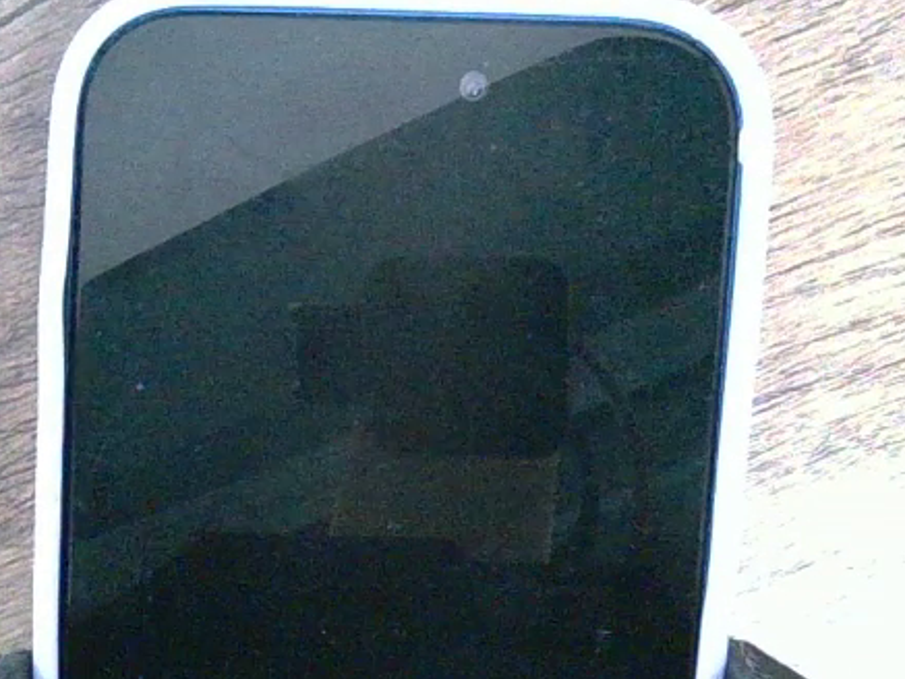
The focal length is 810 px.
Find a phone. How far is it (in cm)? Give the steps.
Position in the image: (402, 259)
Opposite edges: (40, 431), (746, 444)
Size in the image = sqrt((746 - 40)**2 + (444 - 431)**2) = 706 px
Real size ~ 7.6 cm
Distance = focal length * real size / size in the image = 810 * 7.6 / 706 = 8.7 cm
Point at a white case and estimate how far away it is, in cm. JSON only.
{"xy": [659, 11], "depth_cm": 8.1}
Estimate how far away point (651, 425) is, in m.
0.086
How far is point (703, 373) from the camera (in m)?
0.085
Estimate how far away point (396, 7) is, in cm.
8.3
